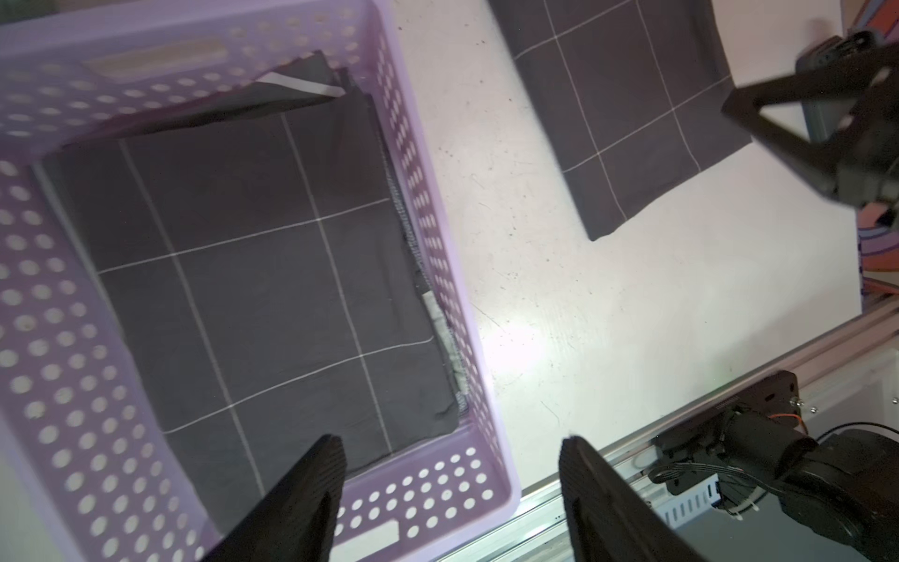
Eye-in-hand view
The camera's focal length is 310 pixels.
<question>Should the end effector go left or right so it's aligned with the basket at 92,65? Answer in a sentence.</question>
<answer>Relative to the gripper, the basket at 92,65 is on the left.</answer>
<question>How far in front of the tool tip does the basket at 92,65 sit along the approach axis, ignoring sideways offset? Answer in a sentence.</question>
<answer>Depth-wise, along the approach, the basket at 92,65 lies in front of the fingers by 12.8 centimeters.</answer>
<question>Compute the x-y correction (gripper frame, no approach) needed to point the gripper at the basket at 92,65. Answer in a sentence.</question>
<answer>The gripper should go 18.4 centimeters to the left and 10.6 centimeters up.</answer>
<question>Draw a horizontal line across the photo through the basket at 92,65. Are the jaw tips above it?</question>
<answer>No.</answer>
